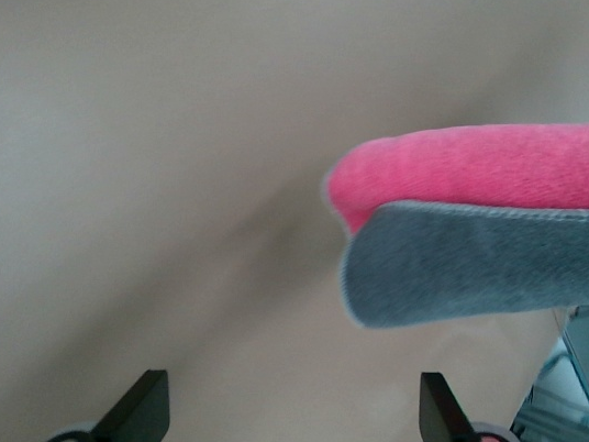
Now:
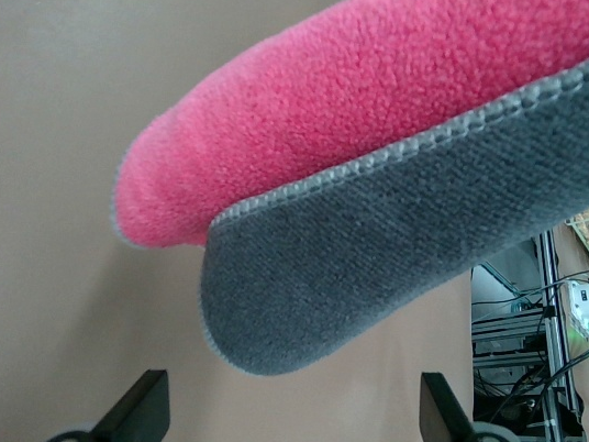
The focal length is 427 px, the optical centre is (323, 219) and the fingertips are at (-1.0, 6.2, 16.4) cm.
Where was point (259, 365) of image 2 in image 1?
[359, 301]
